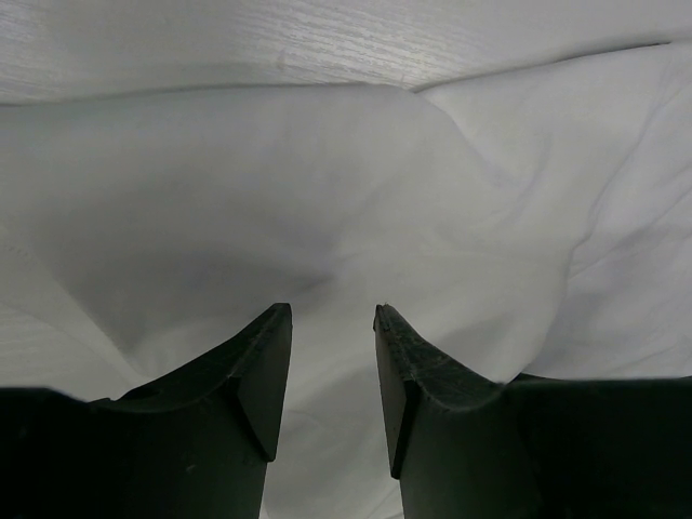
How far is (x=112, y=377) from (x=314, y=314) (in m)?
0.083

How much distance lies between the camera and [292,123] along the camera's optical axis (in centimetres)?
14.7

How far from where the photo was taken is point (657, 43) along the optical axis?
0.204 metres

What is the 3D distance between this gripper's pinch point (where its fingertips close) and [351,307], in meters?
0.041

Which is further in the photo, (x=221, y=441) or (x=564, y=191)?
(x=564, y=191)

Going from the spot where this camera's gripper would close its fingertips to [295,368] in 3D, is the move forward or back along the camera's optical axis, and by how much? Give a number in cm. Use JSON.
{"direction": "forward", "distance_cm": 4.4}

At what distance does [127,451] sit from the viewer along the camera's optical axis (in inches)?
1.87

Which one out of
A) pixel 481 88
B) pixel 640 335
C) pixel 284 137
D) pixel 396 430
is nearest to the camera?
pixel 396 430

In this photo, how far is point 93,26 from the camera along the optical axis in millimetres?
116

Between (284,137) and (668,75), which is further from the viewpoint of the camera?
(668,75)

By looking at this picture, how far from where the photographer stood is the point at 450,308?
21.3cm

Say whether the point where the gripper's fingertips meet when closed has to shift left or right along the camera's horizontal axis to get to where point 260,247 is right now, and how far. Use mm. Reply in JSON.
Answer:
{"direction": "left", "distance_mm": 27}

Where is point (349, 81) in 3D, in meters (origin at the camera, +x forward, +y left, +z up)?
(0.152, 0.000, 0.066)

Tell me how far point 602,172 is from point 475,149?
0.086 m

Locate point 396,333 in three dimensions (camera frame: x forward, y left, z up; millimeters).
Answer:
(111, -12, -18)

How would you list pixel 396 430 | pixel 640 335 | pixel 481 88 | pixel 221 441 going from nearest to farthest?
pixel 221 441 → pixel 396 430 → pixel 481 88 → pixel 640 335

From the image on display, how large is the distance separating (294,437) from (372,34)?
0.181m

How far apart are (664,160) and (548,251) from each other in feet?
0.305

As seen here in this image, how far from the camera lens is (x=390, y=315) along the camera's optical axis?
0.129 metres

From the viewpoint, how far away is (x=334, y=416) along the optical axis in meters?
0.215

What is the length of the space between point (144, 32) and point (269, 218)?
0.220 feet

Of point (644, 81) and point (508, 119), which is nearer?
point (508, 119)

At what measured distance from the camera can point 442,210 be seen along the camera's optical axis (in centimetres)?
18.3

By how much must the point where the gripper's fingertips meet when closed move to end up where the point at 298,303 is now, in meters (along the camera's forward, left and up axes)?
(0.027, 0.015, 0.001)

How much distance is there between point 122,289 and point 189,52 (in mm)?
81

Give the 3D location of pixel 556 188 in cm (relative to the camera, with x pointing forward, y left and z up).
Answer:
(20.9, -10.3, 3.8)

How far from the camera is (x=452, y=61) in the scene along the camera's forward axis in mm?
164
